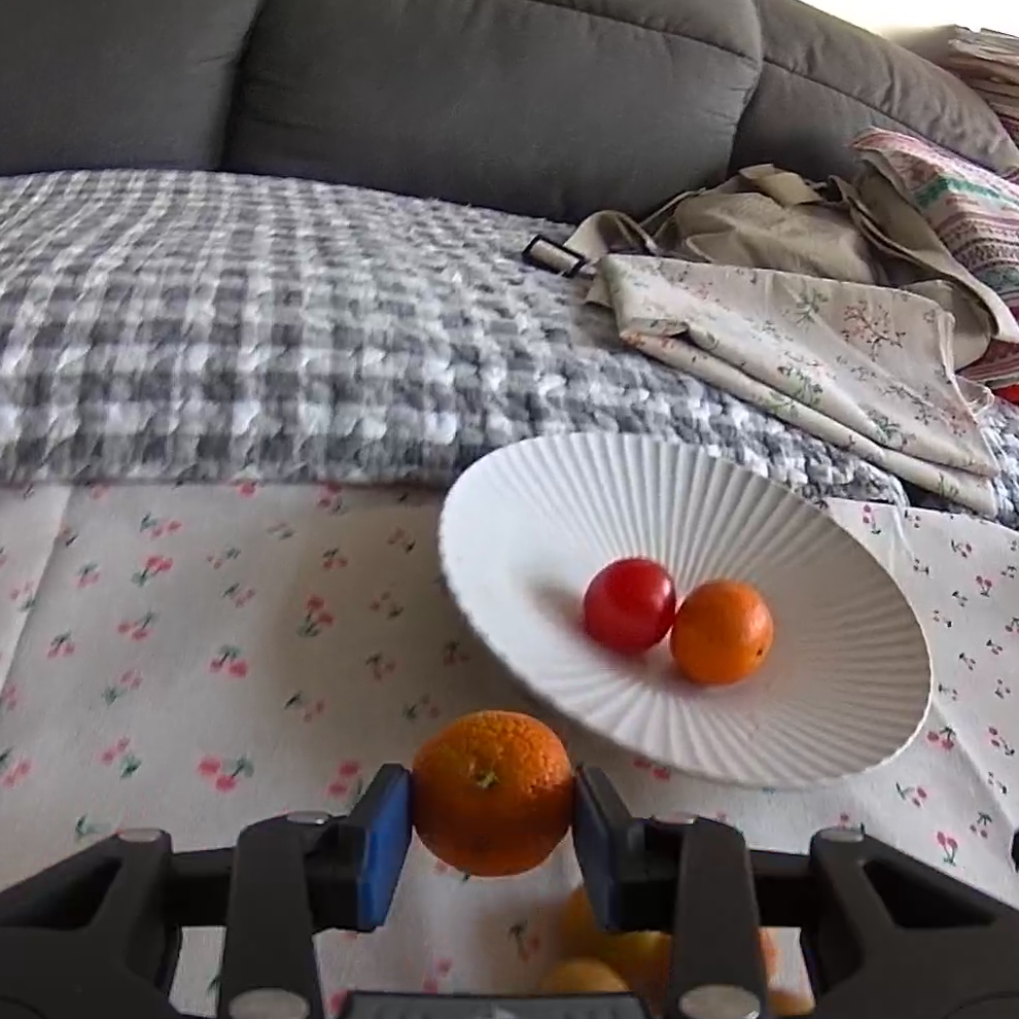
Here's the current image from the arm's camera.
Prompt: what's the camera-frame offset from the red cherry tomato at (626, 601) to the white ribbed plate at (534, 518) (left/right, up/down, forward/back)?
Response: 0.033 metres to the left, 0.037 metres up, 0.041 metres forward

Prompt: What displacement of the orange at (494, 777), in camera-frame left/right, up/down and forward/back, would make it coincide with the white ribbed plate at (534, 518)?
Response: 0.018 metres to the right, 0.070 metres up, 0.193 metres forward

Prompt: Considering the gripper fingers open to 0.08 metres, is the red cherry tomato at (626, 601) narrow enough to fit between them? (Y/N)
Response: Y

